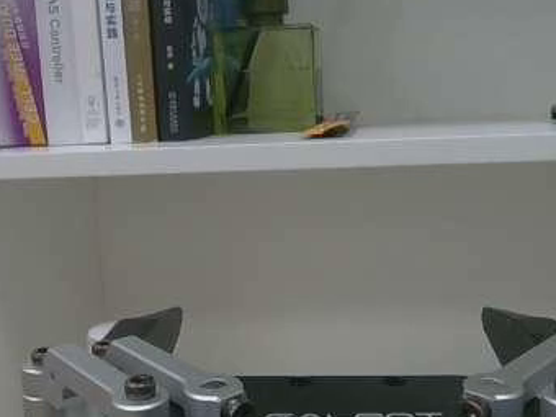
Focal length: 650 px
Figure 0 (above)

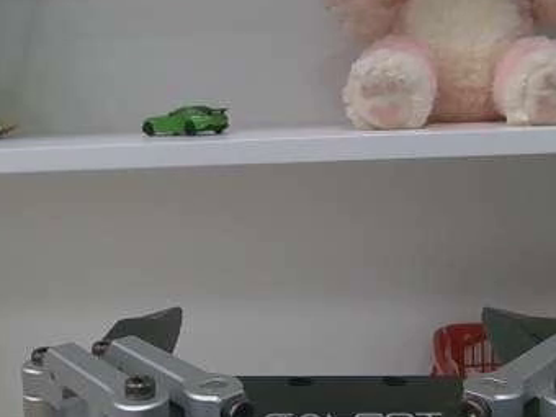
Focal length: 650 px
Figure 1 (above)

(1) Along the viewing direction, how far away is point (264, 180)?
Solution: It's about 0.710 meters away.
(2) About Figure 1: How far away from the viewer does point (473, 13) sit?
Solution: I'd estimate 0.528 meters.
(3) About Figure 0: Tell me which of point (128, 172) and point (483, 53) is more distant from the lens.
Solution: Probably point (483, 53).
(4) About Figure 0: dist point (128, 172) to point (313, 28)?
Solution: About 0.196 meters.
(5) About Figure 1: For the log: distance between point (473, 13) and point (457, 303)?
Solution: My estimate is 0.330 meters.
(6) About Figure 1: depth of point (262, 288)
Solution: Point (262, 288) sits about 0.734 meters away.
